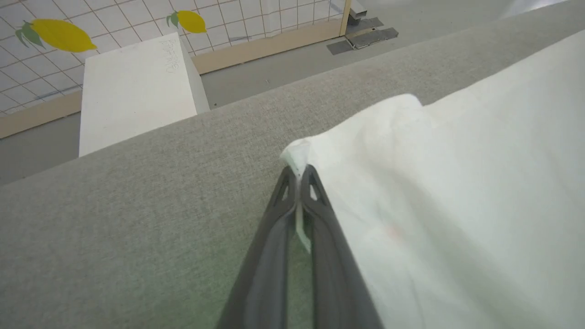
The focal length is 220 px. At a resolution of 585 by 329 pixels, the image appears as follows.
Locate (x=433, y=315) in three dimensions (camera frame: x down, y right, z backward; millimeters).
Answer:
(73, 65, -98)

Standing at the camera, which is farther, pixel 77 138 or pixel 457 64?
pixel 77 138

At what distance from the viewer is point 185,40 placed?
563mm

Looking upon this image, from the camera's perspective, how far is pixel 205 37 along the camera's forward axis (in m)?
0.575

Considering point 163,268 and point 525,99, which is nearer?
point 163,268

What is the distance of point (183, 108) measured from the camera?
0.438 m

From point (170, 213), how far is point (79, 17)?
0.571 meters

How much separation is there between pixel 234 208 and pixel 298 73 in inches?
24.11

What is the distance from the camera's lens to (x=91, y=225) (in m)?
0.126

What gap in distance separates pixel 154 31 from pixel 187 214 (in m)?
0.573

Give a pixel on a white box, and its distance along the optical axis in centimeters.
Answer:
(132, 86), 46.5 centimeters

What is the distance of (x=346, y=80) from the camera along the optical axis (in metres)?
0.182

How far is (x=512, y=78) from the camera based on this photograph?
16.5cm

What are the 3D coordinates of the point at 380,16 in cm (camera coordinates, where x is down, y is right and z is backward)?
(-49.8, 31.8, -78.7)

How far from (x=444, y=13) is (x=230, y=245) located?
107.4 centimetres

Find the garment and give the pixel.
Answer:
(456, 205)

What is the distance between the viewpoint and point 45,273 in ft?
0.372

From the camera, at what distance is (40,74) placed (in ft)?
1.608

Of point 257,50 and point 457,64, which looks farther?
point 257,50
